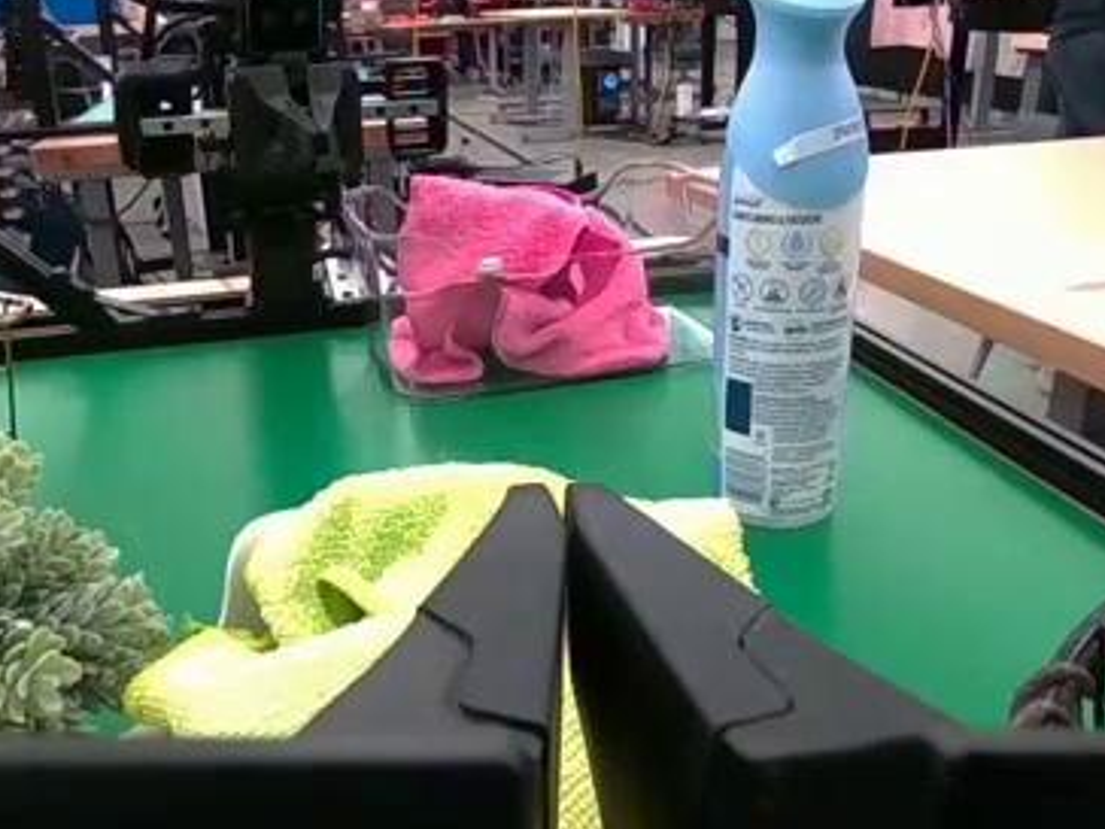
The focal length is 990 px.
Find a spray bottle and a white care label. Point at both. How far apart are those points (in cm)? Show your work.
Spray bottle: at (799, 135), depth: about 39.5 cm
White care label: at (793, 244), depth: about 41.1 cm
Difference across the image: about 4.2 cm
Depth difference = 41.1 - 39.5 = 1.6 cm
Distance = sqrt(difference across the image^2 + depth difference^2) = sqrt(4.2^2 + 1.6^2) = 4.5 cm
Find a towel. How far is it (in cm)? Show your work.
Position in the image: (523, 274)
Edge pixels: (399, 280), (645, 280)
Apparent size = 645 - 399 = 246 px
Actual size: about 16.7 cm
Depth = focal length * actual size / apparent size = 990 * 16.7 / 246 = 67.2 cm
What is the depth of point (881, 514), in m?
0.464
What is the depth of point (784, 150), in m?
0.398
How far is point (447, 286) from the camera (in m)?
0.640
